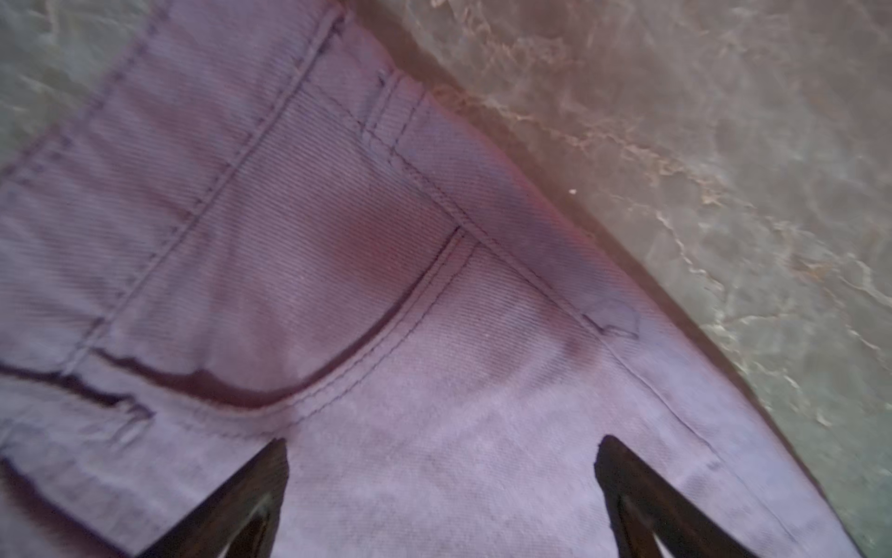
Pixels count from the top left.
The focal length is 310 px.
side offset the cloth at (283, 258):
5.4cm left.
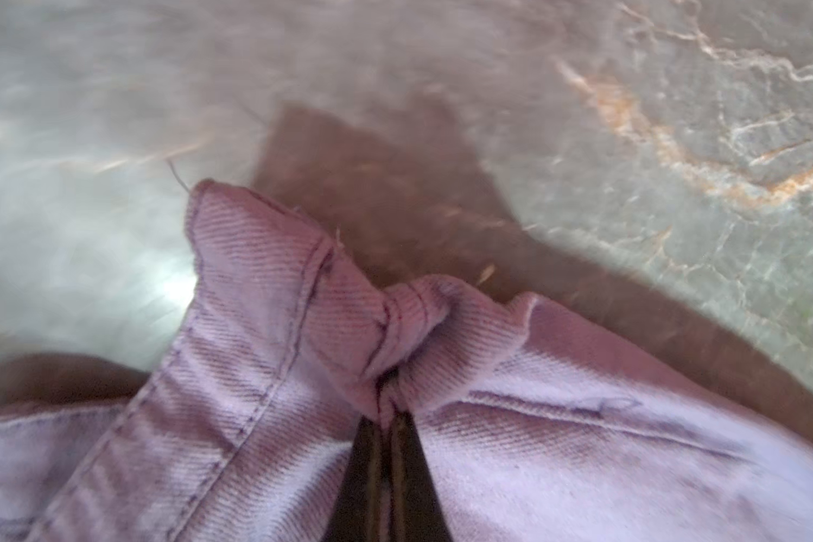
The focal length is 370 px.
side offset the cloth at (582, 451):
6.1cm right.
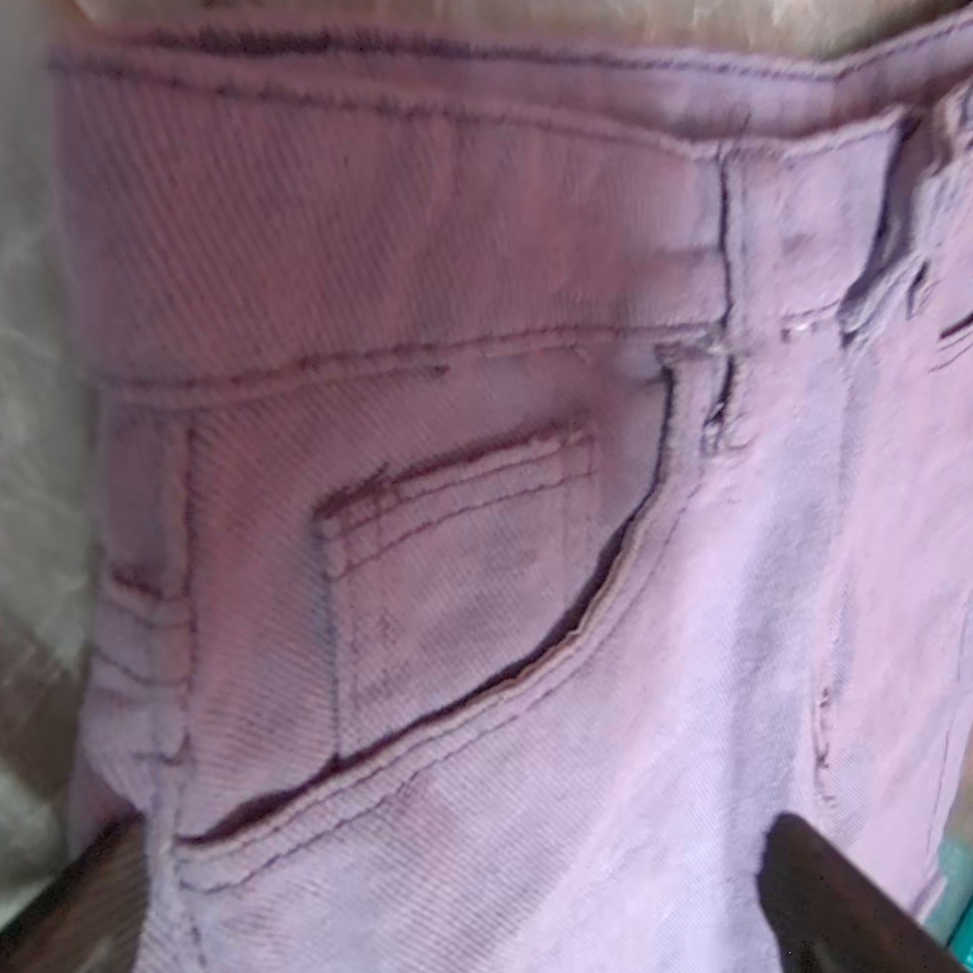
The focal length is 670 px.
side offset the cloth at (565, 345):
1.8cm right.
